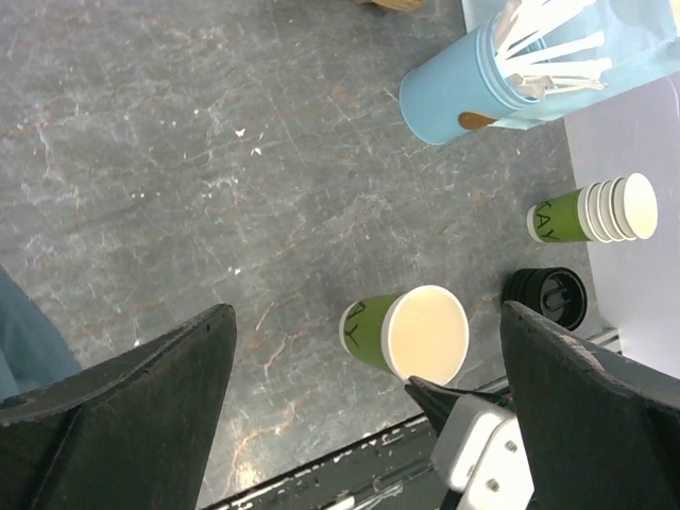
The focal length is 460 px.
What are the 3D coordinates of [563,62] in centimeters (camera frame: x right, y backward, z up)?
(25.3, -50.1, 21.8)

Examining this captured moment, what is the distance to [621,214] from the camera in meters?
0.569

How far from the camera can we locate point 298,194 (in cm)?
51.0

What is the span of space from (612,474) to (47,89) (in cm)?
47.3

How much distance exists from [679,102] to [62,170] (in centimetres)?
82.3

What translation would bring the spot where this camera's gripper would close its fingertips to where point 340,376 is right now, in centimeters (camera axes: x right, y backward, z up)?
(-0.7, -36.2, -11.6)

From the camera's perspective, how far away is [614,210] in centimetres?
57.4

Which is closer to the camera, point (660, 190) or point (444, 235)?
point (444, 235)

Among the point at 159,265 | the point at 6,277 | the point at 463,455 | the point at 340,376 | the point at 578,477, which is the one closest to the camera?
the point at 578,477

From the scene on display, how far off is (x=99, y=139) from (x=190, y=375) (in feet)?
1.226

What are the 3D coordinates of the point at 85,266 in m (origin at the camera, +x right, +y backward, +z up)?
(-0.214, -0.401, -0.010)

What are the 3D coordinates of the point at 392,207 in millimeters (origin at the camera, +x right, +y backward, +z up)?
(67, -574, 59)

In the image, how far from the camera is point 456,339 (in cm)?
41.2

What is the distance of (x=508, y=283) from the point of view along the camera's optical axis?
25.80 inches

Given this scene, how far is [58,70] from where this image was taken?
409 mm

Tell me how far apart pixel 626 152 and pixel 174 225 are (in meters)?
0.728

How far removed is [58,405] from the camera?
0.250 feet

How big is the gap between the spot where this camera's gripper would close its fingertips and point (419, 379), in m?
0.242

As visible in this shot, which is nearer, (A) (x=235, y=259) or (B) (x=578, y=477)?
(B) (x=578, y=477)

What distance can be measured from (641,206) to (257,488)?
58.1cm

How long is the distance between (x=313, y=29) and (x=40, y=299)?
0.401m

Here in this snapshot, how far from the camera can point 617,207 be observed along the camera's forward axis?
0.571m

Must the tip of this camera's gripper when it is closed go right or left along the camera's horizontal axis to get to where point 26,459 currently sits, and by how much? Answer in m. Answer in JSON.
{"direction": "left", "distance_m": 0.049}

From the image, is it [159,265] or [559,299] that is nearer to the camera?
[159,265]

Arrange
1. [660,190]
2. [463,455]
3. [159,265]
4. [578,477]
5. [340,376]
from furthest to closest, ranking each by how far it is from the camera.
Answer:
[660,190], [340,376], [159,265], [463,455], [578,477]

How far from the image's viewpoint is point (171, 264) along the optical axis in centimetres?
43.7

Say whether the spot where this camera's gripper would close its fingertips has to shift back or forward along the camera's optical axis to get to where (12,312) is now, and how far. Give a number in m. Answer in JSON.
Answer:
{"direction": "forward", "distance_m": 0.208}
